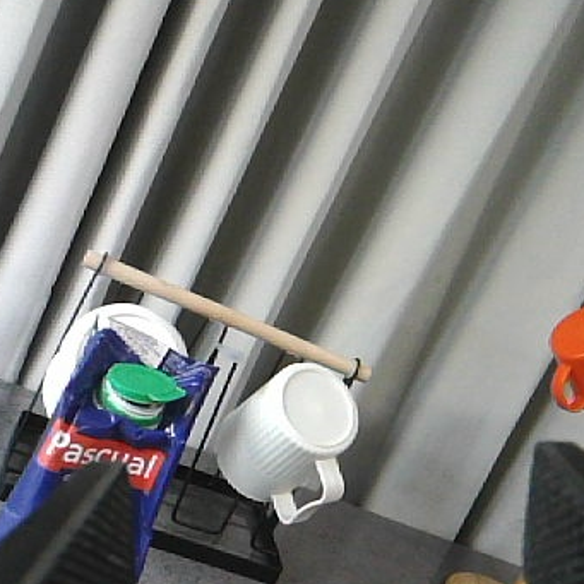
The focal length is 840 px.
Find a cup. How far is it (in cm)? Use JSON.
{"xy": [281, 440], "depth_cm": 60.3}
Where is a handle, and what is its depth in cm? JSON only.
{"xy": [331, 478], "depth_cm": 60.6}
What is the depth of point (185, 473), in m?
0.740
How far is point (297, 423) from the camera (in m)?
0.604
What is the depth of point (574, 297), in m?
0.839
